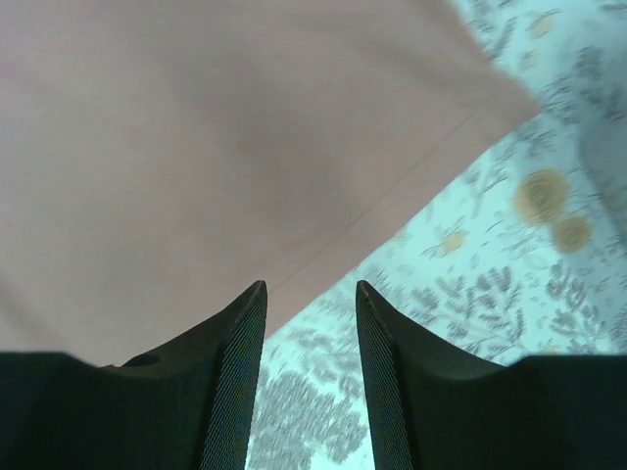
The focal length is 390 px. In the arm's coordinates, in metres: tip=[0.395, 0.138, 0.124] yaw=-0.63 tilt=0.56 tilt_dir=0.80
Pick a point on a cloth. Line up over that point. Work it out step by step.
Cloth: at (199, 149)
Going straight down, the gripper lands at: (297, 215)
Gap right in the image ≈ -0.060 m
Gap up in the image ≈ 0.043 m
Image right, in the arm's axes = (cos(yaw), sin(yaw)) = (cos(-0.63), sin(-0.63)) = (0.808, -0.589)
Image up, in the arm's axes = (-sin(yaw), cos(yaw)) = (0.589, 0.808)
Move = gap right × image right + gap up × image up = -0.060 × (0.808, -0.589) + 0.043 × (0.589, 0.808) = (-0.023, 0.070) m
Goal = tip + move = (0.395, 0.138) + (-0.023, 0.070) = (0.372, 0.208) m
Distance to move = √((-0.023)² + 0.070²) = 0.074 m
Lined up to begin with (within 0.02 m)? 0.074 ≥ 0.02, so no
